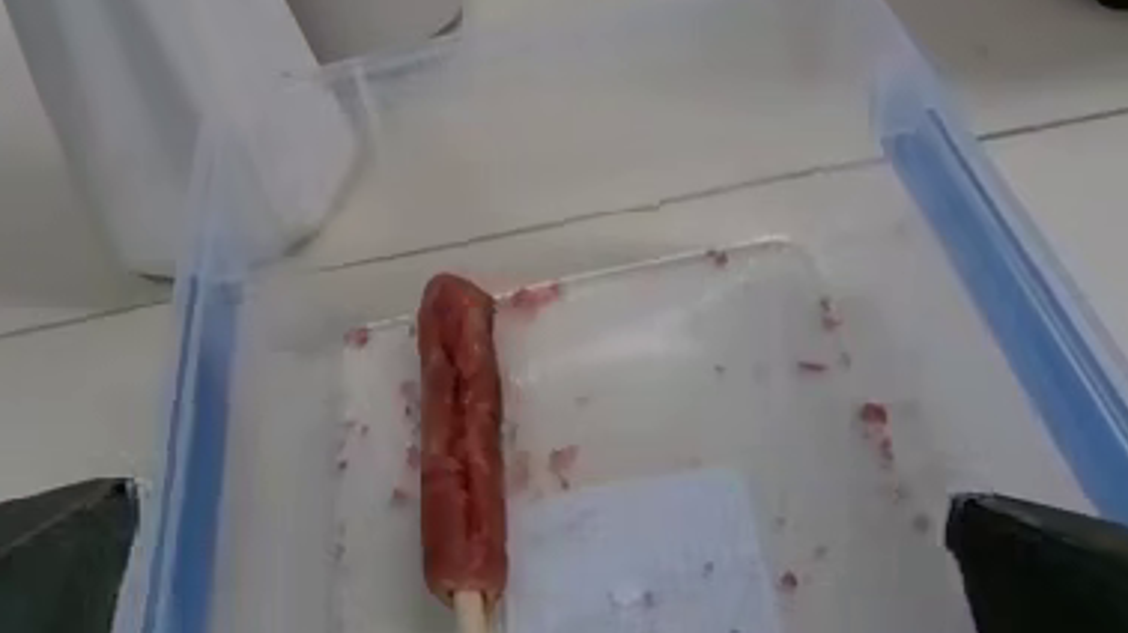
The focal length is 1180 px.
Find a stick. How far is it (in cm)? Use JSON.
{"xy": [472, 613], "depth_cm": 22.8}
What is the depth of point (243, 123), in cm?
28.6
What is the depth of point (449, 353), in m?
0.27
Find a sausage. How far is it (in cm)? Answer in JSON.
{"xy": [464, 512], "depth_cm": 23.8}
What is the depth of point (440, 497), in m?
0.24
